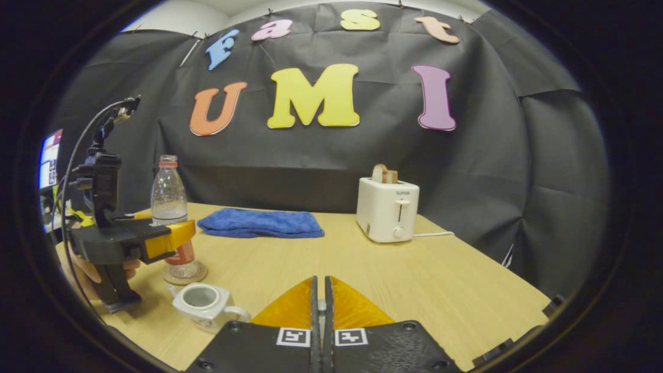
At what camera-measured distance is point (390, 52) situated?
59.6 cm

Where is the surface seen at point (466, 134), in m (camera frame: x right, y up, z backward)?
(0.475, 0.211, -0.532)

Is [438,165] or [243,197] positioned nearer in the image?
[438,165]

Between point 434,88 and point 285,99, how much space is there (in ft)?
1.87

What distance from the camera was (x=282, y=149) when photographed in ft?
2.24

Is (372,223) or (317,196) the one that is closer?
(372,223)

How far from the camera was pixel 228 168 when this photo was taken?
70.2 cm

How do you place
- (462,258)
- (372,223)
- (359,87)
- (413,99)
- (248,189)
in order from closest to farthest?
(462,258), (372,223), (413,99), (359,87), (248,189)

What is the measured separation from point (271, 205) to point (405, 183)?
0.49 metres

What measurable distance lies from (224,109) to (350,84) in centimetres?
55.8

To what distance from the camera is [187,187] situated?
0.74 m

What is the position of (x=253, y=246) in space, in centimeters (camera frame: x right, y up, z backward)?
(-17.9, -15.7, -39.6)

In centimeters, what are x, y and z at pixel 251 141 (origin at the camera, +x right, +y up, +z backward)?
(-31.1, 20.4, -69.5)

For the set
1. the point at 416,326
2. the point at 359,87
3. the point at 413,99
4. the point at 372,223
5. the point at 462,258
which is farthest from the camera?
the point at 359,87

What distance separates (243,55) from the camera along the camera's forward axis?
71.1 cm

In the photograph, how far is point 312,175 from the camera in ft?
2.21

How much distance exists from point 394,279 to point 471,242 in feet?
1.65

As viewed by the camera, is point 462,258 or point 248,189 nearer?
point 462,258

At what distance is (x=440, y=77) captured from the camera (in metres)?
0.52

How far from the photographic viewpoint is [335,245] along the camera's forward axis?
43.4cm

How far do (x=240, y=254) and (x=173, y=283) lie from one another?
177 mm

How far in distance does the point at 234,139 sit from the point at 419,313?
84.2cm

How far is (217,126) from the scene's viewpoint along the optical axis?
711mm
